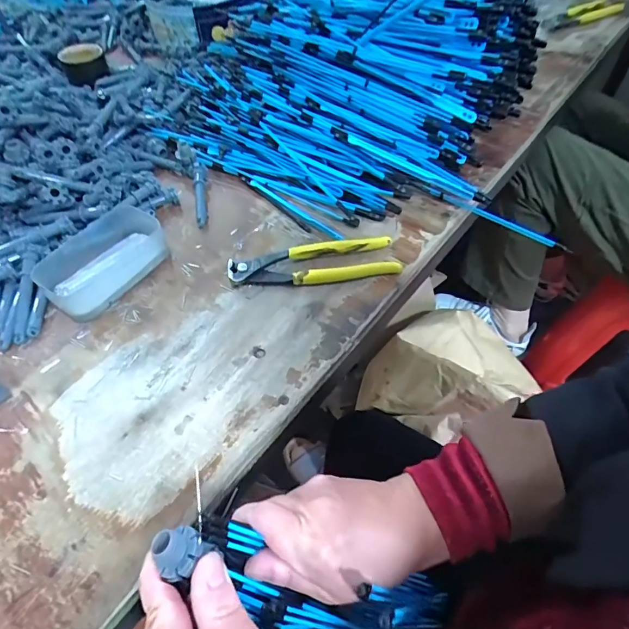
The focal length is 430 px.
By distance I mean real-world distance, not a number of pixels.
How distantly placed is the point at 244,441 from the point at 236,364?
0.069 meters

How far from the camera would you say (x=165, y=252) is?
446mm

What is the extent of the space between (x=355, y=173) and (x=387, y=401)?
39.6cm

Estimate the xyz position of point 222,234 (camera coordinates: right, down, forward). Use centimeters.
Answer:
(-10.1, -8.8, 46.7)

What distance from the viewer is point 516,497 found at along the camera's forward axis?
0.260m

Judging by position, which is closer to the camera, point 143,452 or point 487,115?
point 143,452

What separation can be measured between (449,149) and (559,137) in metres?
0.344

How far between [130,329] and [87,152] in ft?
0.820

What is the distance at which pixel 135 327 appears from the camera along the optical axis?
0.392 meters

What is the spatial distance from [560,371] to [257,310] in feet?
2.776

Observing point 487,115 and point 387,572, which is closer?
point 387,572

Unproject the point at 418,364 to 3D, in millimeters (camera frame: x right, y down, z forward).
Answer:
(167, 81, 691)

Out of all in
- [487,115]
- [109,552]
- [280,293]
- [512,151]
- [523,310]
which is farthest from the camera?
[523,310]

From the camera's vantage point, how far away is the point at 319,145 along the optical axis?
486 millimetres

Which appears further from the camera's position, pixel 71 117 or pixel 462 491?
pixel 71 117

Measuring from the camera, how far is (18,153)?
469 millimetres

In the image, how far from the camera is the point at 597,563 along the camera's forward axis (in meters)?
0.204

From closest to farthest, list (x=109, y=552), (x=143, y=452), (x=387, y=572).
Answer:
(x=387, y=572) → (x=109, y=552) → (x=143, y=452)

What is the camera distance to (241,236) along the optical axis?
466 millimetres

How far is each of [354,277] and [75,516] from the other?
0.295m

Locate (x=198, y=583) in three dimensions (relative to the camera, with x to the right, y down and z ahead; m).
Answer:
(-0.055, 0.128, 0.204)

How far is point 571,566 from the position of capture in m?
0.227

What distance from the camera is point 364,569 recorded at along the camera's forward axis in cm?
23.4
